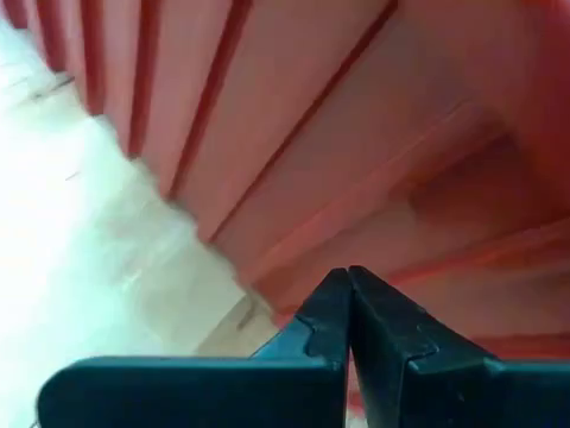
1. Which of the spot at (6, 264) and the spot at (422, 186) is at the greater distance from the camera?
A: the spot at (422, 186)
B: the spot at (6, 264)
B
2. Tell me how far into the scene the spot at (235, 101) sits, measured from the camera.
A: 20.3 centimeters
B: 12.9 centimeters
B
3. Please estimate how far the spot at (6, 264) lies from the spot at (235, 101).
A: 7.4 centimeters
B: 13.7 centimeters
B
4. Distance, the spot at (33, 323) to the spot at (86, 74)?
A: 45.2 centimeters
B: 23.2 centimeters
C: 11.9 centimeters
C
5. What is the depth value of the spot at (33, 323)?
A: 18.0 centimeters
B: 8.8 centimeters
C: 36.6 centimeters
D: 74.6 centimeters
A
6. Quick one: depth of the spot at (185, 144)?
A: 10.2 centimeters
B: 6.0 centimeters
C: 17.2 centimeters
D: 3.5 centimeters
C
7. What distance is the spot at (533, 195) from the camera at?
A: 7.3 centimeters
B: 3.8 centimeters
A
